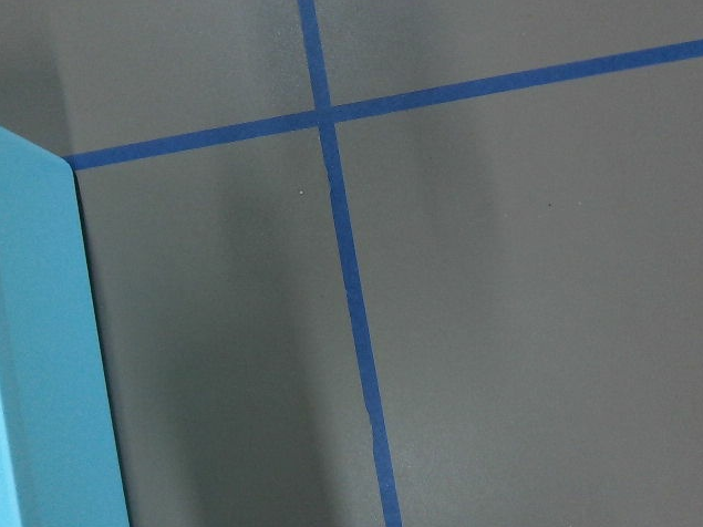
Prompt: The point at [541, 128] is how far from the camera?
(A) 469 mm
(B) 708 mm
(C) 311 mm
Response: C

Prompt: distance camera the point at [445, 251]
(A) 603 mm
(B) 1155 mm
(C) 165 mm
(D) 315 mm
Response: D

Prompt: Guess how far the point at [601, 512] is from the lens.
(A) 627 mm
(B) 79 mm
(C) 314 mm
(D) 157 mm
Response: C

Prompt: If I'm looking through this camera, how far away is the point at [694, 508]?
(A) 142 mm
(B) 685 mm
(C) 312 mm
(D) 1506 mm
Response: C

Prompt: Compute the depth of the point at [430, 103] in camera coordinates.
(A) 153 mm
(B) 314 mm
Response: B

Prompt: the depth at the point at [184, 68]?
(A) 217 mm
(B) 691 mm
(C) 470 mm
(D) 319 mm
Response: D

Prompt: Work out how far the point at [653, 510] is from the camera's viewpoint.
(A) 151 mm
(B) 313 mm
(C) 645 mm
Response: B

